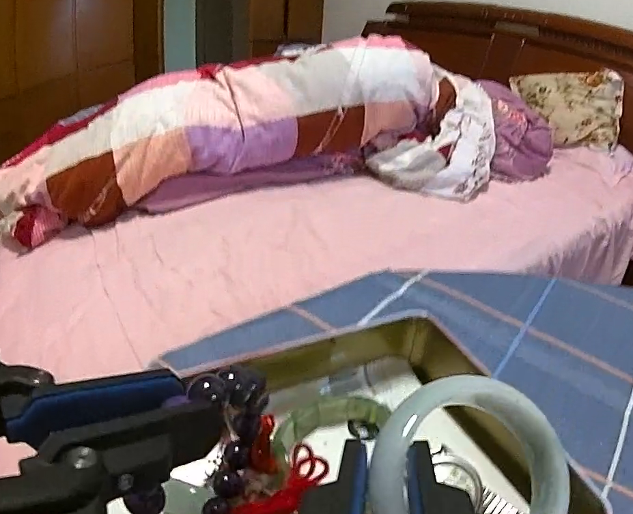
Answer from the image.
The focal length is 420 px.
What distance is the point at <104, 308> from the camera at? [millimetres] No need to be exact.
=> About 553 millimeters
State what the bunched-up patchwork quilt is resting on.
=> The patchwork quilt is resting on the bed with the pink sheet.
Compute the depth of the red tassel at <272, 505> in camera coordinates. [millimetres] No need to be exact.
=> About 130 millimeters
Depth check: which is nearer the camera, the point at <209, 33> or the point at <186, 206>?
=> The point at <186, 206>
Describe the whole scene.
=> A bedroom is seen from behind black gripper jaws, with an open metal tin of bangles, dark beads and a red knotted cord in the foreground. The tin sits on a blue checked surface. Behind it is a bed with a pink sheet, a bunched-up patchwork quilt, a floral pillow and a dark wooden headboard.
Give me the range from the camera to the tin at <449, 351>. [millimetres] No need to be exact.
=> About 205 millimeters
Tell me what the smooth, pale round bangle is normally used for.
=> It is normally worn around the wrist as jewellery.
